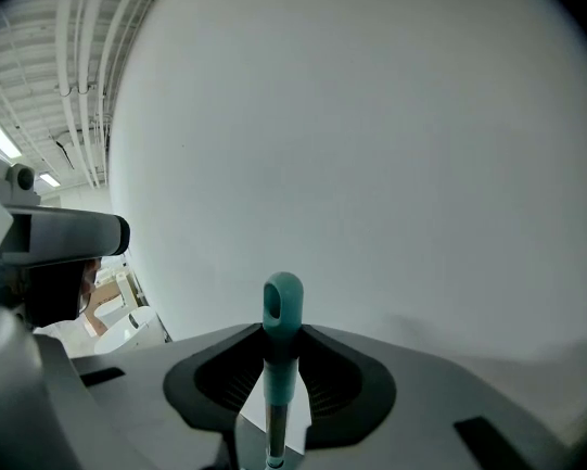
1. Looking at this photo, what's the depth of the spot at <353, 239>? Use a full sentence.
Relative to the camera, the spot at <353, 239> sits at a depth of 4.3 in.
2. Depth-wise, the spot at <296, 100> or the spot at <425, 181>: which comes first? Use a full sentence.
Looking at the spot at <296, 100> and the spot at <425, 181>, what sits nearer the lens is the spot at <425, 181>.
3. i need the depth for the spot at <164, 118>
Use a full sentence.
From the viewpoint of this photo, the spot at <164, 118> is 9.1 in away.
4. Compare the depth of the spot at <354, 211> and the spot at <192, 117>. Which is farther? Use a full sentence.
Checking the spot at <354, 211> against the spot at <192, 117>, the farther from the camera turns out to be the spot at <192, 117>.
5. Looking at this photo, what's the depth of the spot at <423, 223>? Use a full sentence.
From the viewpoint of this photo, the spot at <423, 223> is 3.3 in away.
